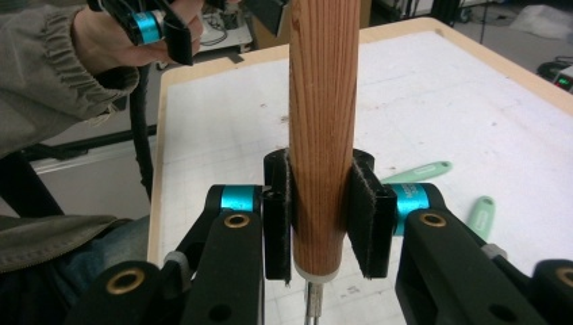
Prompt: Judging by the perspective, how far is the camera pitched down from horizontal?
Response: 45°.

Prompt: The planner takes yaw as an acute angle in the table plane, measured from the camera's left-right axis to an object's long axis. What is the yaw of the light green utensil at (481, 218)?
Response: 55°.

